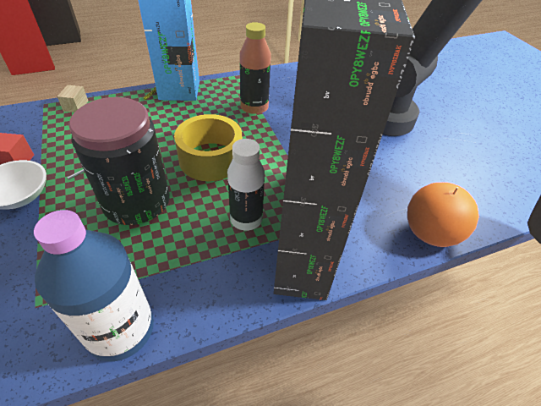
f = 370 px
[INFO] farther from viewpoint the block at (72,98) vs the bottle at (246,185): the block
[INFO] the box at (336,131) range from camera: 25.0 cm
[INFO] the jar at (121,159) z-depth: 39.6 cm
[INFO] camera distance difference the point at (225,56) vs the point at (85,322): 211.9 cm
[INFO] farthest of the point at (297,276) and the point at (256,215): the point at (256,215)
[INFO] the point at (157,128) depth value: 61.8 cm
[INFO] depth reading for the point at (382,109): 23.4 cm
